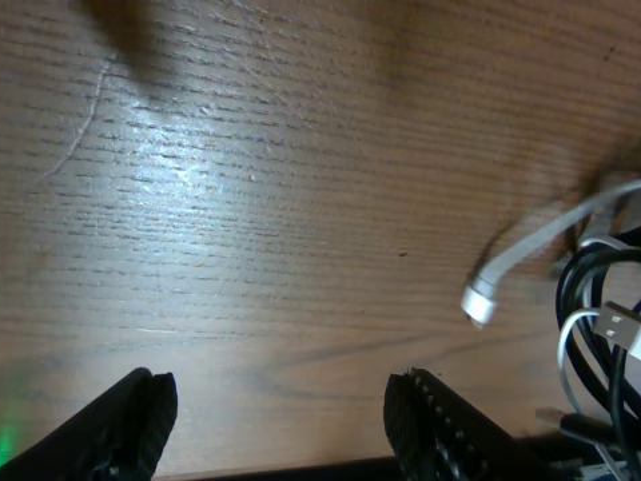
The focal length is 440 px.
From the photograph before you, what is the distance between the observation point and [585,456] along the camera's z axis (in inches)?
18.51

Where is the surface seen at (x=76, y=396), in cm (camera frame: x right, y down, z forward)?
(-11.7, 7.5, 19.7)

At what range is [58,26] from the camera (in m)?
0.088

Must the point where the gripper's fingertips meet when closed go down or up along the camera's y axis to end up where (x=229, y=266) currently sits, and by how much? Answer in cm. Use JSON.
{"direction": "up", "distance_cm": 2.4}

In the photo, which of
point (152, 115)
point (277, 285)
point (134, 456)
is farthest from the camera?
point (277, 285)

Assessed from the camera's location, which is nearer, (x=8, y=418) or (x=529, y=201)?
(x=529, y=201)

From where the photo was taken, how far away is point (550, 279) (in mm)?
222

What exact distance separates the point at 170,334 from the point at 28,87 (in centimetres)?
11.3

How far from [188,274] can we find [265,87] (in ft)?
0.248

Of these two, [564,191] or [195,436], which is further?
[195,436]

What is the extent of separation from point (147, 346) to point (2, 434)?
4.22 inches

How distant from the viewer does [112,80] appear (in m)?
0.100

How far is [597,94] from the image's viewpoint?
0.142 meters

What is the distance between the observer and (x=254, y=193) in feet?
0.444

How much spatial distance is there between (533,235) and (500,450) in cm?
14.6

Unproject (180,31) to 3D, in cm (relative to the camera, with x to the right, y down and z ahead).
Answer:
(-3.2, -4.8, 9.6)

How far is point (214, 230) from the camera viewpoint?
0.467ft

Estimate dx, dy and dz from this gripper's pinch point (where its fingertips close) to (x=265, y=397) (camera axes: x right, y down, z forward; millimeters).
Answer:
(-22, 55, 148)

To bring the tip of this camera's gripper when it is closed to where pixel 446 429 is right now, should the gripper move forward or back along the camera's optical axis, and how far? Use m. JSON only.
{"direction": "back", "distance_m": 0.020}

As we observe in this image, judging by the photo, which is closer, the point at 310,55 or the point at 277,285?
the point at 310,55

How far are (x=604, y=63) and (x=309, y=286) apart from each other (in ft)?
0.397

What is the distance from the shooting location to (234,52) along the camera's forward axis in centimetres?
10.3

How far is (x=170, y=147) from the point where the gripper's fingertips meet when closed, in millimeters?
71

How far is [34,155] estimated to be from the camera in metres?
0.107

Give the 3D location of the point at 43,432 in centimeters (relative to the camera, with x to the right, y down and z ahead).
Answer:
(-14.6, 10.1, 21.5)

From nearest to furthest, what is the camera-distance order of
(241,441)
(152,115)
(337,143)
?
(152,115), (337,143), (241,441)

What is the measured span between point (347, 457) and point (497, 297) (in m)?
0.218
